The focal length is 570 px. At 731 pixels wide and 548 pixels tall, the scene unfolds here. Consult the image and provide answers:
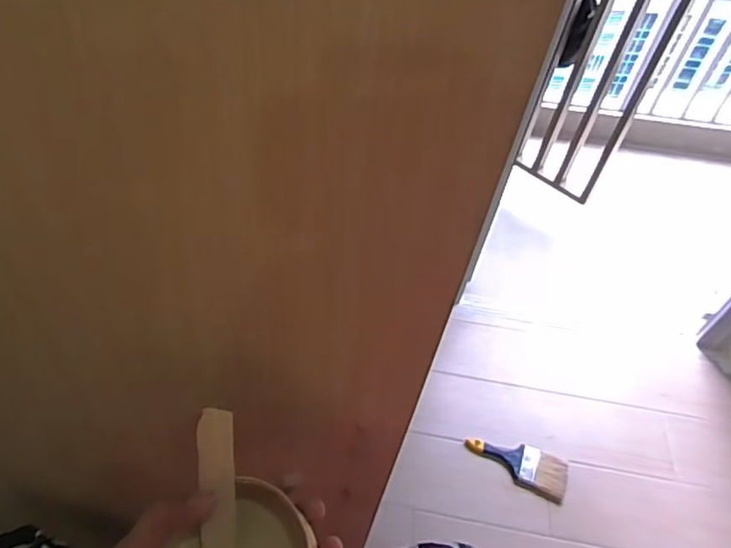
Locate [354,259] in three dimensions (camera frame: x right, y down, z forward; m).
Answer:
(-0.006, -0.007, 0.263)

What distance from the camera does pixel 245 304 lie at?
12.24 inches

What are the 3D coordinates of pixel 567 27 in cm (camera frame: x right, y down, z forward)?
(58.3, -72.4, 175.3)

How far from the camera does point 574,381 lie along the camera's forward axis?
171.4cm

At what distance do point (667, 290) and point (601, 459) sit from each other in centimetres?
67.1

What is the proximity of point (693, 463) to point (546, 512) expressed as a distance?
1.317 ft

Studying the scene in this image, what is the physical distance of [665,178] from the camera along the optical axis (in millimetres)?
1907

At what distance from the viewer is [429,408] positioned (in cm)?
149.4

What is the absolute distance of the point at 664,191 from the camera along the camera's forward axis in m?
1.905

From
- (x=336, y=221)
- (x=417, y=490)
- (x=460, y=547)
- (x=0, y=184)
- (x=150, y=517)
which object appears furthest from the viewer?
(x=417, y=490)

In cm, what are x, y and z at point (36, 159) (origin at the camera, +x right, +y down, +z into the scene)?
(-35.7, -12.5, 58.6)

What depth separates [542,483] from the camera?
1420 millimetres

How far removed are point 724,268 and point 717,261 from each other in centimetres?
2.7

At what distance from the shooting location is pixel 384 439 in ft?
1.271

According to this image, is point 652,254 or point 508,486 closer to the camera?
point 508,486

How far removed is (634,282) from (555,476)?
774 millimetres

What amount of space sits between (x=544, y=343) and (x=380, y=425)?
4.868ft

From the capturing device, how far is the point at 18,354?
1.943 ft

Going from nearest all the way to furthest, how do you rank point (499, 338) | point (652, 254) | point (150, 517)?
1. point (150, 517)
2. point (499, 338)
3. point (652, 254)

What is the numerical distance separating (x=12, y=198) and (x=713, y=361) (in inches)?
70.22

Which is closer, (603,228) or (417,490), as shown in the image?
(417,490)

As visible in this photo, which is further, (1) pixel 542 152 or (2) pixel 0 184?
(1) pixel 542 152

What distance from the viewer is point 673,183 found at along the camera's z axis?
189.8cm
